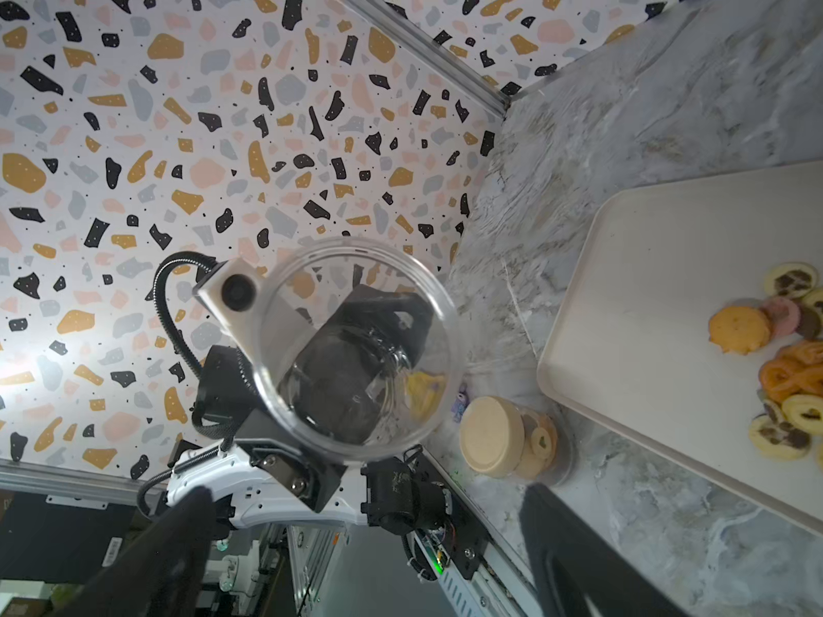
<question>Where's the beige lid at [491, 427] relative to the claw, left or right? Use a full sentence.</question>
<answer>Relative to the end effector, the beige lid at [491, 427] falls on the right.</answer>
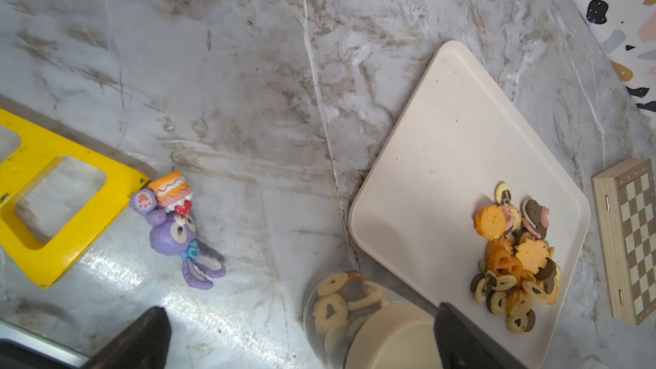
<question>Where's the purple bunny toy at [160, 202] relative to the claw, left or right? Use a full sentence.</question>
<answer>Relative to the end effector, the purple bunny toy at [160, 202] falls on the left.</answer>
